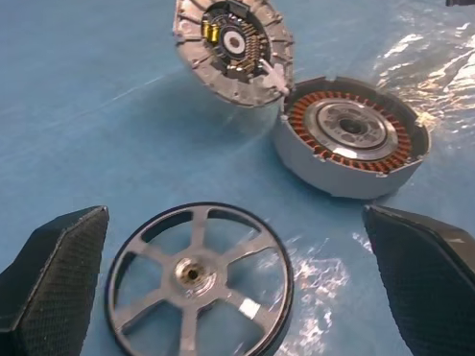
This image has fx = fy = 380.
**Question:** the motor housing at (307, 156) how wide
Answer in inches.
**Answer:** 3 in.

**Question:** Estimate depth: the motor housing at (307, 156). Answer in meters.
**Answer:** 0.22 m.

